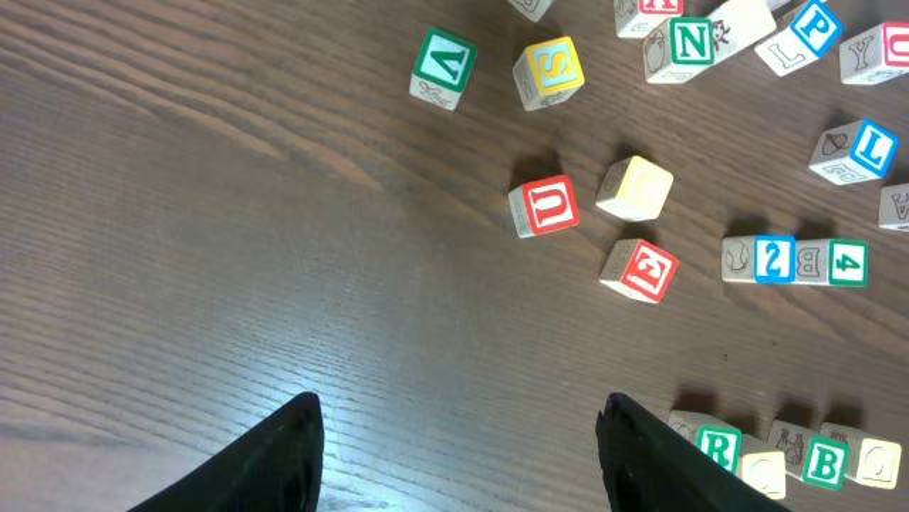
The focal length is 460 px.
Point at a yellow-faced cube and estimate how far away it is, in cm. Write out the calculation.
Position in the image: (547, 68)
Edge pixels: (516, 83), (579, 63)
Span in pixels = sqrt((579 - 516)**2 + (83 - 63)**2) = 66 px
Physical span ~ 4.0 cm
Distance = focal length * physical span / span in pixels = 460 * 4.0 / 66 = 27.9 cm
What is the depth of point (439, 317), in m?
0.287
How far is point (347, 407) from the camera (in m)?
0.279
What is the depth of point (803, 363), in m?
0.324
